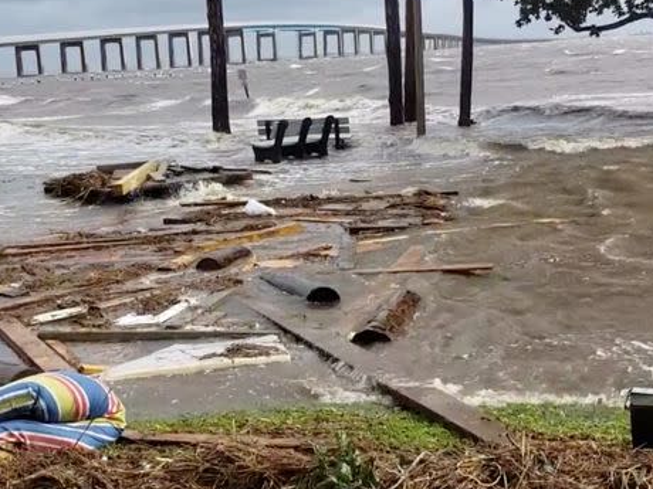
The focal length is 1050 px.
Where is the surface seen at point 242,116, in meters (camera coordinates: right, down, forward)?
(-3.78, -5.72, 47.16)

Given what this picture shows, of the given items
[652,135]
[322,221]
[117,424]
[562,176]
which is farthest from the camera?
[652,135]

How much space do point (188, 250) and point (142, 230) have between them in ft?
7.41

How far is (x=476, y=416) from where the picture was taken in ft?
18.2

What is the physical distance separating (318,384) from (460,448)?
1.86 metres

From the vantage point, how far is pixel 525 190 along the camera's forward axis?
16.3m

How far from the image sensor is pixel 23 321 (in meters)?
8.70

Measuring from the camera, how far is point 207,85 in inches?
2640

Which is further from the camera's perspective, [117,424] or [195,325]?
[195,325]

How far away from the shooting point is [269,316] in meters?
8.54

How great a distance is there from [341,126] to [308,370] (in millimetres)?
20453

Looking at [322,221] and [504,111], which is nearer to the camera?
[322,221]

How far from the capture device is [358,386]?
6.69 meters

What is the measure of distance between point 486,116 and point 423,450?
31.7 m

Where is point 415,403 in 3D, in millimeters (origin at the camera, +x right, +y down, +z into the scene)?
(498, 893, 5923)

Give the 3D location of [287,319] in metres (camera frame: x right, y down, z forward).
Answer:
(-0.31, 0.60, 8.44)

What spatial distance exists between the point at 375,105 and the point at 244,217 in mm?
31404

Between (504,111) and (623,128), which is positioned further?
(504,111)

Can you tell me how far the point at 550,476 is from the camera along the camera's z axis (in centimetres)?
434

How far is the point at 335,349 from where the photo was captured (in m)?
7.38

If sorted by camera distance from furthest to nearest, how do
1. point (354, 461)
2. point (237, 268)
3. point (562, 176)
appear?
point (562, 176), point (237, 268), point (354, 461)

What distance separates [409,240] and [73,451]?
303 inches

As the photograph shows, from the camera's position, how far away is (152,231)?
13.7 meters
